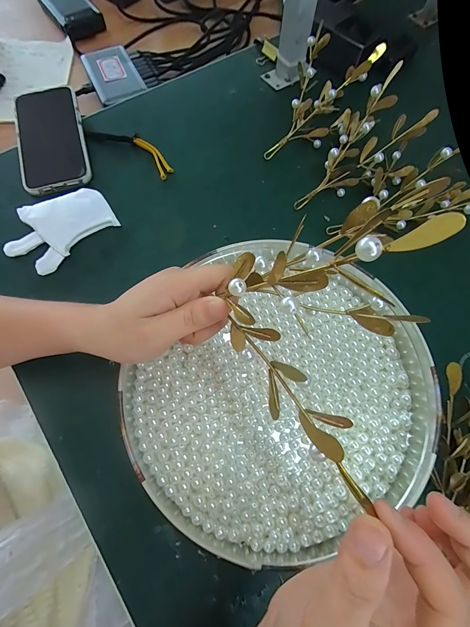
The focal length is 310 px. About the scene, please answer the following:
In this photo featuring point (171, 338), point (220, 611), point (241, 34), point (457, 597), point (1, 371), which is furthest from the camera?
point (1, 371)

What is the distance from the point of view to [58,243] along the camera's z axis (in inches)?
13.73

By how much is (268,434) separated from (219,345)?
9.6cm

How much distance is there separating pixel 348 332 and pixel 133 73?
505mm

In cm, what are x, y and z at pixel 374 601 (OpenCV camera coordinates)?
(5.6, 11.6, 12.3)

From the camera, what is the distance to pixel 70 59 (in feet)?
1.737

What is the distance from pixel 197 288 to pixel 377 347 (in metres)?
0.208

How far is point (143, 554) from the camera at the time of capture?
0.257 metres

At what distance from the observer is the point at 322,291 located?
13.08 inches

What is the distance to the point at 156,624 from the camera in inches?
9.42

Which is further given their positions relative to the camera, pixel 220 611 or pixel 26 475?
pixel 26 475

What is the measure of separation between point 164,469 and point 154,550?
6.7 cm

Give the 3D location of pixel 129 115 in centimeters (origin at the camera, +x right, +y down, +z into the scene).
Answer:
(-14.7, -27.7, 42.8)

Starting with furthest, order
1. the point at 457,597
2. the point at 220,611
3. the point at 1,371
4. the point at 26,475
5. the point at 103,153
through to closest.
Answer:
1. the point at 1,371
2. the point at 103,153
3. the point at 26,475
4. the point at 220,611
5. the point at 457,597

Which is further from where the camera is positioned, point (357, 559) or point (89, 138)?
point (89, 138)

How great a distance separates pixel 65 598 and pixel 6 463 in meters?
0.149

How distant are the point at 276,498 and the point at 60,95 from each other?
0.543 meters

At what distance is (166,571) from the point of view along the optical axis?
0.831ft

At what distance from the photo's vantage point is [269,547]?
0.797 feet

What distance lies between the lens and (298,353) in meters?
0.309

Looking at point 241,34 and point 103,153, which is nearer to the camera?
point 103,153

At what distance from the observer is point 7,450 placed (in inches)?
13.54

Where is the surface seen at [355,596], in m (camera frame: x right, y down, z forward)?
(0.049, 0.115, 0.124)
